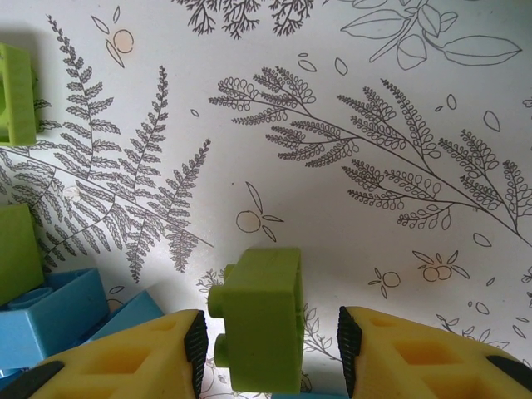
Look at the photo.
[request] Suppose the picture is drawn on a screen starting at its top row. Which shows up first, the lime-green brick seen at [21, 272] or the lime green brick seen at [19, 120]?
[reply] the lime green brick
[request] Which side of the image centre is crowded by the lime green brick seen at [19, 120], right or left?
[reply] left
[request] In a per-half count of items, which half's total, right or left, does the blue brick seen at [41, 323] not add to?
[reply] right
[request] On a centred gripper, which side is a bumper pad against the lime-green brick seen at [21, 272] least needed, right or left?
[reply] right
